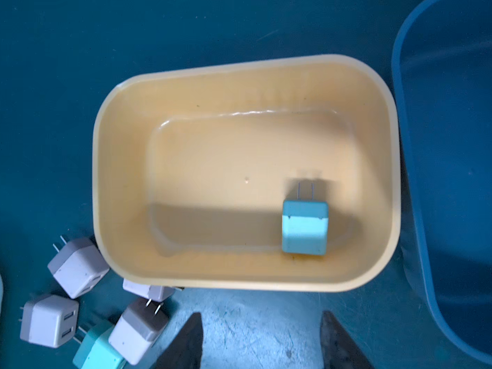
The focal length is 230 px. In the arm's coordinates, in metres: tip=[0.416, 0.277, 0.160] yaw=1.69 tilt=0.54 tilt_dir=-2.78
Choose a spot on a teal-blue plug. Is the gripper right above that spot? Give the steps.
Teal-blue plug: pixel (303, 213)
Going straight down, the gripper lands at: (278, 275)
Offset right in the picture: about 0.021 m
Offset up in the picture: about 0.045 m
Picture right, in the arm's axes = (cos(yaw), sin(yaw)) = (cos(1.69), sin(1.69)) = (-0.119, 0.993)
Picture up, in the arm's axes = (-sin(yaw), cos(yaw)) = (-0.993, -0.119)
Move = offset right * picture right + offset up * picture up = 0.021 * (-0.119, 0.993) + 0.045 * (-0.993, -0.119) = (-0.047, 0.015) m
Goal = tip + move = (0.416, 0.277) + (-0.047, 0.015) = (0.369, 0.292) m
Length of the move = sqrt((-0.047)^2 + 0.015^2) = 0.049 m
Lined up (within 0.02 m)? 0.049 >= 0.02, so no
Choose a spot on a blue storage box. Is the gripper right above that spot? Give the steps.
Blue storage box: pixel (491, 63)
Going straight down, the gripper lands at: (278, 275)
Offset right in the picture: about 0.193 m
Offset up in the picture: about 0.173 m
Picture right, in the arm's axes = (cos(yaw), sin(yaw)) = (cos(1.69), sin(1.69)) = (-0.119, 0.993)
Picture up, in the arm's axes = (-sin(yaw), cos(yaw)) = (-0.993, -0.119)
Move = offset right * picture right + offset up * picture up = 0.193 * (-0.119, 0.993) + 0.173 * (-0.993, -0.119) = (-0.195, 0.171) m
Goal = tip + move = (0.416, 0.277) + (-0.195, 0.171) = (0.221, 0.448) m
Length of the move = sqrt((-0.195)^2 + 0.171^2) = 0.259 m
Lined up (within 0.02 m)? 0.259 >= 0.02, so no
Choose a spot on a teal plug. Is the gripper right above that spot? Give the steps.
Teal plug: pixel (97, 359)
Going straight down, the gripper lands at: (278, 275)
Offset right in the picture: about -0.189 m
Offset up in the picture: about -0.097 m
Picture right, in the arm's axes = (cos(yaw), sin(yaw)) = (cos(1.69), sin(1.69)) = (-0.119, 0.993)
Picture up, in the arm's axes = (-sin(yaw), cos(yaw)) = (-0.993, -0.119)
Move = offset right * picture right + offset up * picture up = -0.189 * (-0.119, 0.993) + (-0.097) * (-0.993, -0.119) = (0.119, -0.176) m
Goal = tip + move = (0.416, 0.277) + (0.119, -0.176) = (0.535, 0.101) m
Length of the move = sqrt(0.119^2 + (-0.176)^2) = 0.212 m
Lined up (within 0.02 m)? 0.212 >= 0.02, so no
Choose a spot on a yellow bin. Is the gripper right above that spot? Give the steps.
Yellow bin: pixel (211, 139)
Going straight down, the gripper lands at: (278, 275)
Offset right in the picture: about -0.074 m
Offset up in the picture: about 0.118 m
Picture right, in the arm's axes = (cos(yaw), sin(yaw)) = (cos(1.69), sin(1.69)) = (-0.119, 0.993)
Picture up, in the arm's axes = (-sin(yaw), cos(yaw)) = (-0.993, -0.119)
Move = offset right * picture right + offset up * picture up = -0.074 * (-0.119, 0.993) + 0.118 * (-0.993, -0.119) = (-0.108, -0.088) m
Goal = tip + move = (0.416, 0.277) + (-0.108, -0.088) = (0.308, 0.189) m
Length of the move = sqrt((-0.108)^2 + (-0.088)^2) = 0.139 m
Lined up (within 0.02 m)? 0.139 >= 0.02, so no
